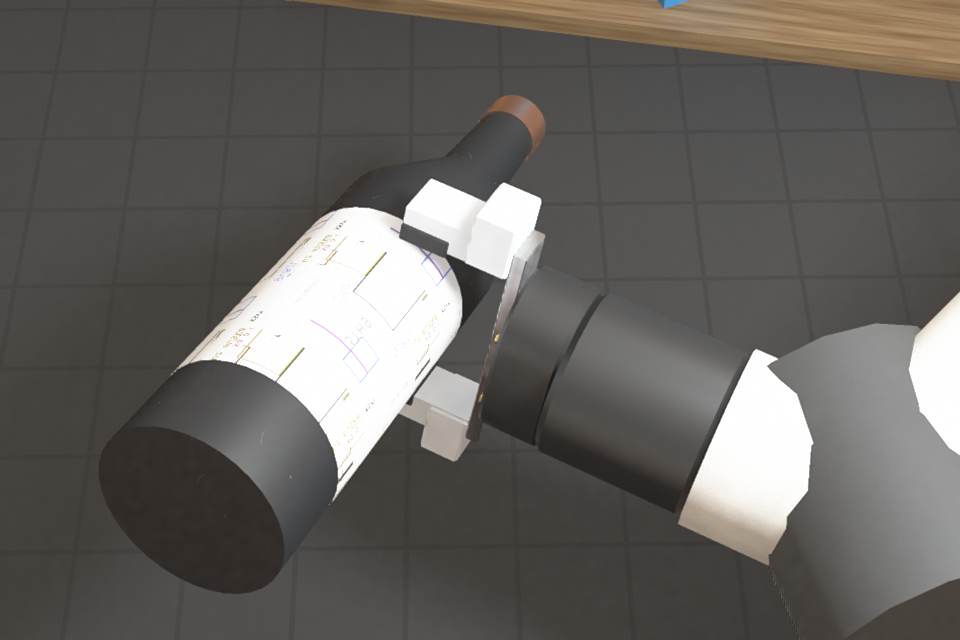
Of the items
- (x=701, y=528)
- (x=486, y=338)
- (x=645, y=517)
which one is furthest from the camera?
(x=486, y=338)

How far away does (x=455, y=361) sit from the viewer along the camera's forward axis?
830 millimetres

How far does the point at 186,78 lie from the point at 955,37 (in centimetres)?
46.1

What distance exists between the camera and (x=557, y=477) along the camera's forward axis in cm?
79.0

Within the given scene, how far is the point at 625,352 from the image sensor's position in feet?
2.025

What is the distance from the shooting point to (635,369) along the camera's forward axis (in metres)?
0.614

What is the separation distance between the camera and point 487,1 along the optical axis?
0.966 m

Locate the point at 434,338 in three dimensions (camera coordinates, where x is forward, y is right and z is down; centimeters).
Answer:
(63.6, -1.8, 0.7)

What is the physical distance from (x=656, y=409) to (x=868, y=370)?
0.269ft

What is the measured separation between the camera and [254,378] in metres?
0.561

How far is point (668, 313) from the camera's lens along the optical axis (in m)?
0.848

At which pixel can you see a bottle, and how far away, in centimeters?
(304, 373), 57.1 centimeters

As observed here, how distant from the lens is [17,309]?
0.849m

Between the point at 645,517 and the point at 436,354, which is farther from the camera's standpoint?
the point at 645,517

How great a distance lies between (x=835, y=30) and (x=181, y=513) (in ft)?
1.836

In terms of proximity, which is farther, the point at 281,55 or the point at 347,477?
the point at 281,55

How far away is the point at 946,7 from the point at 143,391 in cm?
53.1

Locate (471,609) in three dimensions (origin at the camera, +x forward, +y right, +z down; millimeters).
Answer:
(749, -4, 137)
